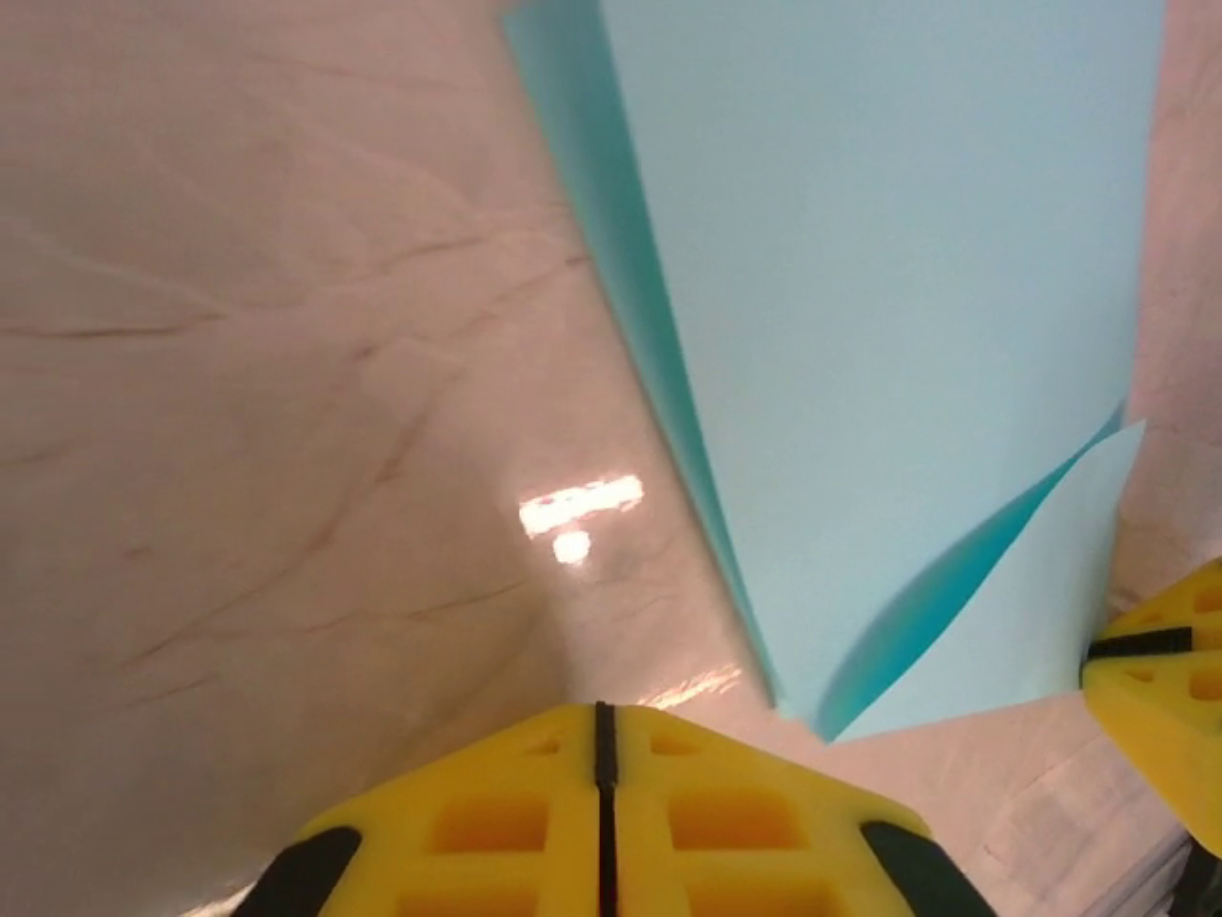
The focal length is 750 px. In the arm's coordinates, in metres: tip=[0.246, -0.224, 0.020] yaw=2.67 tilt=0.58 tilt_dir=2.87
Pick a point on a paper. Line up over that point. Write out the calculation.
Paper: pixel (881, 195)
Where the gripper would land: (581, 718)
Gap right in the picture: about 0.045 m
Gap up in the picture: about 0.064 m
Picture right, in the arm's axes = (cos(yaw), sin(yaw)) = (cos(2.67), sin(2.67)) = (-0.891, 0.454)
Picture up, in the arm's axes = (-sin(yaw), cos(yaw)) = (-0.454, -0.891)
Move = gap right * picture right + gap up * picture up = 0.045 * (-0.891, 0.454) + 0.064 * (-0.454, -0.891) = (-0.069, -0.037) m
Target = tip + move = (0.246, -0.224) + (-0.069, -0.037) = (0.177, -0.261) m
Length of the move = sqrt((-0.069)^2 + (-0.037)^2) = 0.078 m
Lined up before moving (within 0.02 m)? 0.078 >= 0.02, so no
